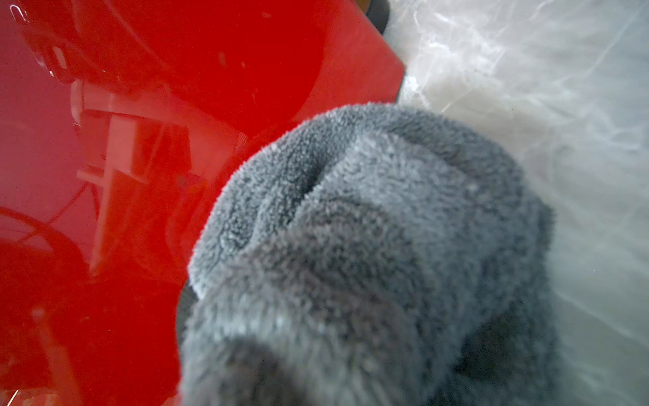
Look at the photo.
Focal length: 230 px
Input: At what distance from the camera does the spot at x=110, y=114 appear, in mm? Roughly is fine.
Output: 65 millimeters
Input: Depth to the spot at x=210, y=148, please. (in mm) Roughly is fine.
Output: 74 millimeters
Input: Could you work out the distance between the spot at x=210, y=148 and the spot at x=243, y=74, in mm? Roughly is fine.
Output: 24 millimeters
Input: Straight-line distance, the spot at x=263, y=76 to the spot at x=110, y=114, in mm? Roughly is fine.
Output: 45 millimeters
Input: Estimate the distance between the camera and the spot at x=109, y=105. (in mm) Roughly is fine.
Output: 64 millimeters
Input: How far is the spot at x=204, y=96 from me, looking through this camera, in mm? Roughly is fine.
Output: 69 millimeters
